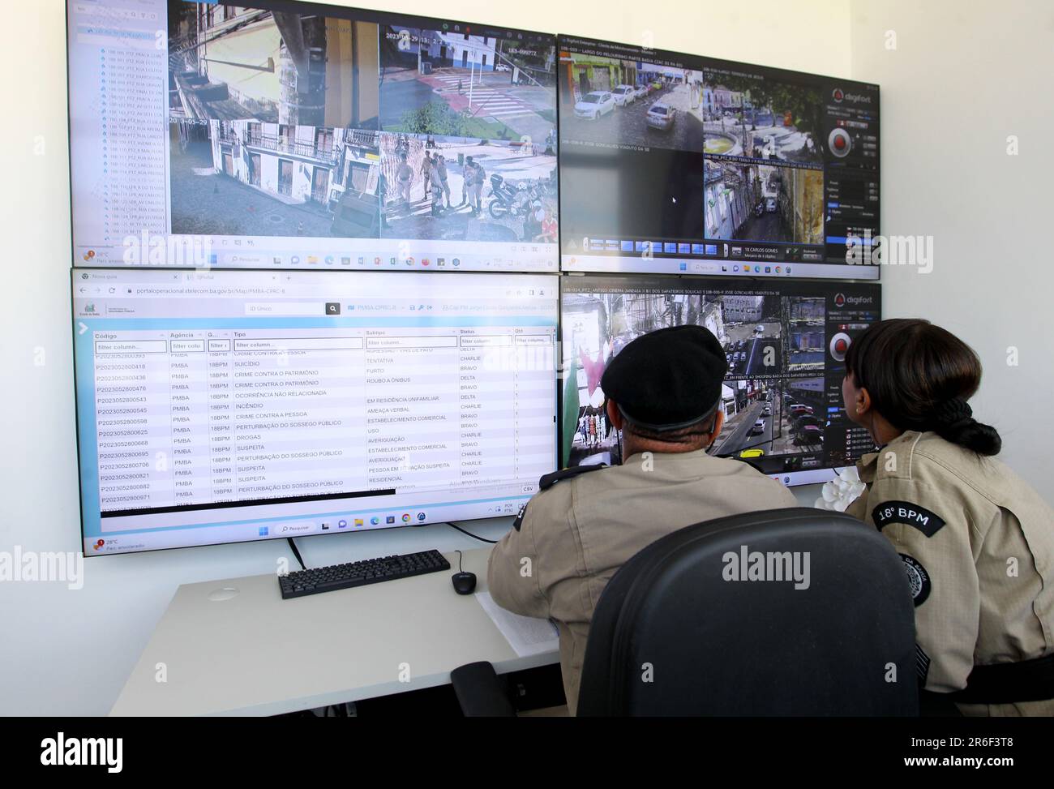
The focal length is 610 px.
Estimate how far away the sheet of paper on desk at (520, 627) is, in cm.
132.5
